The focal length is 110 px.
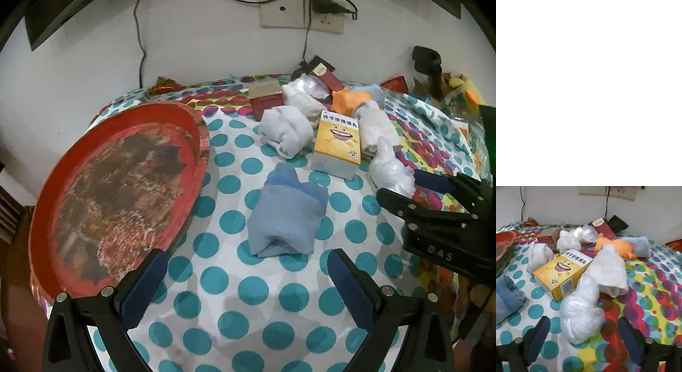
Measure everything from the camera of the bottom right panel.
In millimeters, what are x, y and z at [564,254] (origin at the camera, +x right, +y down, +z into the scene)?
(-43, -43, 193)

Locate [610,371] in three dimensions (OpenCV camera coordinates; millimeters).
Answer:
(26, 105, 96)

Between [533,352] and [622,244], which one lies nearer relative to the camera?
[533,352]

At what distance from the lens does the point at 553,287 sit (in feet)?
0.47

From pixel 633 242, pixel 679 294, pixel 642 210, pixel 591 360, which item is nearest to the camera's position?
pixel 591 360

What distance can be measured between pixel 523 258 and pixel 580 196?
259 millimetres

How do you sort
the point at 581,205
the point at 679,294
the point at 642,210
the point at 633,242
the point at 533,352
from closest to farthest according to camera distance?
the point at 533,352 → the point at 679,294 → the point at 633,242 → the point at 642,210 → the point at 581,205

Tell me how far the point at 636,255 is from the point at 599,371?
0.751ft

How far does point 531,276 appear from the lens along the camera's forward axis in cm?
19.7

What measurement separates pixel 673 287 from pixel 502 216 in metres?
0.77

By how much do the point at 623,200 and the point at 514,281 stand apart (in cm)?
35.3

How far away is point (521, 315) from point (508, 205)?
0.56 meters

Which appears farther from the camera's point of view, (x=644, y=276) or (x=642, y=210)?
(x=642, y=210)

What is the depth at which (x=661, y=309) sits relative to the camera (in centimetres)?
15.2

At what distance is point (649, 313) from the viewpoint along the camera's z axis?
0.486 feet

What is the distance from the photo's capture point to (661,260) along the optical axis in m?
0.24

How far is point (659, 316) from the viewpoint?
14.4 cm

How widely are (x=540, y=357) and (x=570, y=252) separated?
0.17 m

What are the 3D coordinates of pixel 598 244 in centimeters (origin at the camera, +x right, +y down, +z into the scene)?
(1.7, -6.4, 20.2)

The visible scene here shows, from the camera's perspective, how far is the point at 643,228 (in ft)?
1.01

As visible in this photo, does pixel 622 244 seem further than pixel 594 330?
Yes

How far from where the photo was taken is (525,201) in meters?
0.34

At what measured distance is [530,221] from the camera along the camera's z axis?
1.297ft
